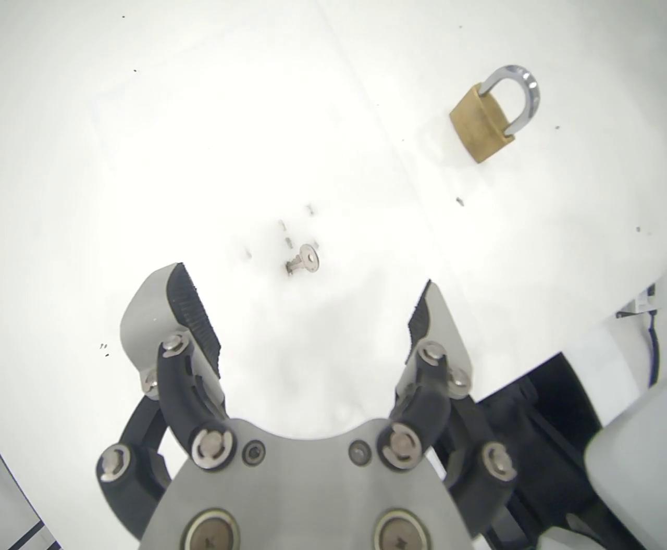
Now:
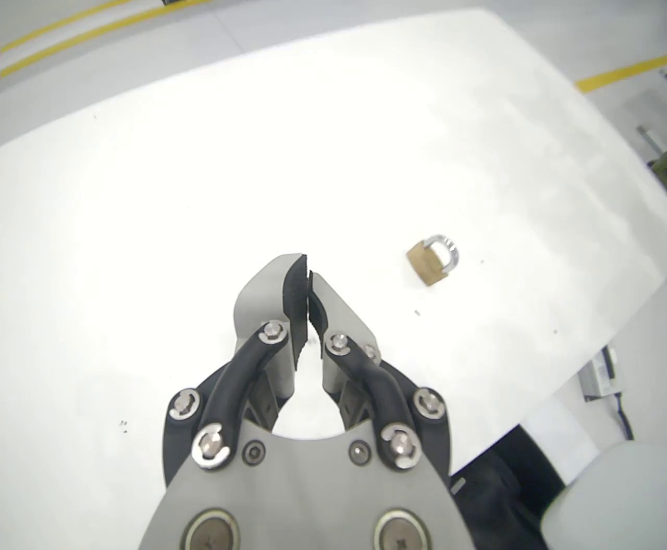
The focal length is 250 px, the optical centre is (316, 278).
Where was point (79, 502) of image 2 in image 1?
[76, 427]
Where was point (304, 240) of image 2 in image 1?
[297, 101]
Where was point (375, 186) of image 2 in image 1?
[404, 10]
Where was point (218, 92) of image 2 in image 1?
out of view
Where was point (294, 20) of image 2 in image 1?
out of view
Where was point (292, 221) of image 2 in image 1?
[278, 73]
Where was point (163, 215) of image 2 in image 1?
[102, 86]
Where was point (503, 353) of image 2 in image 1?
[570, 255]
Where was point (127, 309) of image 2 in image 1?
[81, 216]
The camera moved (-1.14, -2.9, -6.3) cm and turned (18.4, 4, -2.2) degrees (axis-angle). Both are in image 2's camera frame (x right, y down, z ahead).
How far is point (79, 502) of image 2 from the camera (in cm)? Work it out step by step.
Same point in image 1: (76, 427)
Lens distortion: too large to triangulate
Depth ≈ 19.6 cm
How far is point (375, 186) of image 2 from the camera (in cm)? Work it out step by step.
Same point in image 1: (404, 10)
Lens distortion: too large to triangulate
Depth ≈ 31.2 cm
